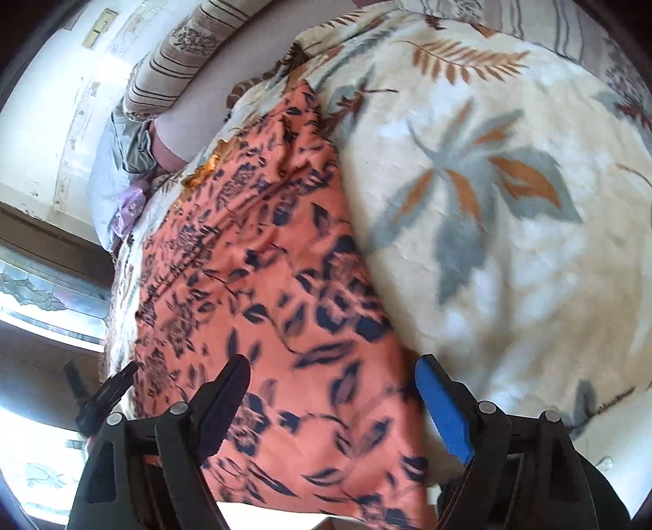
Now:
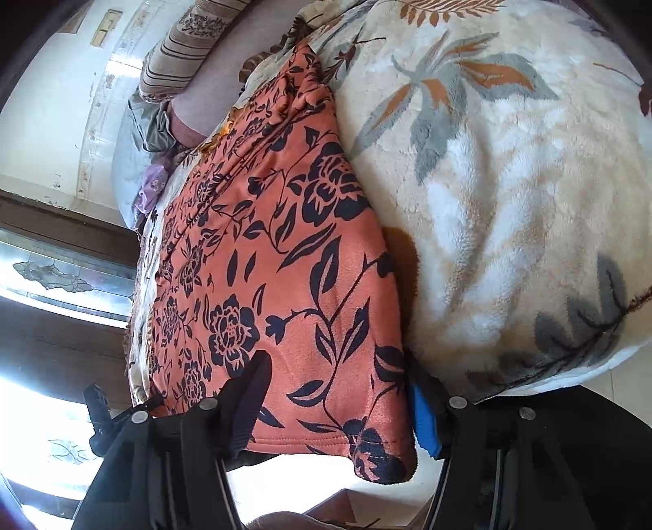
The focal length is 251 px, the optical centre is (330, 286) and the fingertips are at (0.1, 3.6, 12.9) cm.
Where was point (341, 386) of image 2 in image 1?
[357, 474]
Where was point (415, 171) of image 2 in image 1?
[437, 294]
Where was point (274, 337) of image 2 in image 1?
[289, 429]
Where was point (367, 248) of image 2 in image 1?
[392, 377]
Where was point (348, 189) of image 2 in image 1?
[369, 306]
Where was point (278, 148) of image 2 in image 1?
[280, 222]
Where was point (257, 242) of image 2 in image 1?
[261, 329]
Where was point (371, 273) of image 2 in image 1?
[395, 399]
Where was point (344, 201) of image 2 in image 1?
[365, 319]
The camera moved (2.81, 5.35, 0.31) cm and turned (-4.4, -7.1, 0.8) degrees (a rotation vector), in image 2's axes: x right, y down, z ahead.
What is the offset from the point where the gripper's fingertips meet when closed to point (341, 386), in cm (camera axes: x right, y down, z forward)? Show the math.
Match in image 1: (357, 474)
Lens distortion: too large to triangulate
Depth: about 12.2 cm
Right of the camera: about 0.6 cm
Down from the camera: about 5.1 cm
From the fingertips = (right, down, depth) - fingertips = (0.6, 5.1, 12.2) - (0.1, 3.6, 12.9) = (0.5, 1.5, -0.7) cm
Between the fingers? maybe
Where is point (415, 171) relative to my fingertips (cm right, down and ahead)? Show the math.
Match in image 1: (437, 294)
Lens distortion: too large to triangulate
Depth: about 11.4 cm
Right of the camera: about 4.3 cm
Down from the camera: about -6.0 cm
From the fingertips = (right, down, depth) - fingertips = (4.3, -6.0, 11.4) - (0.1, 3.6, 12.9) = (4.2, -9.6, -1.5) cm
Between the fingers? no
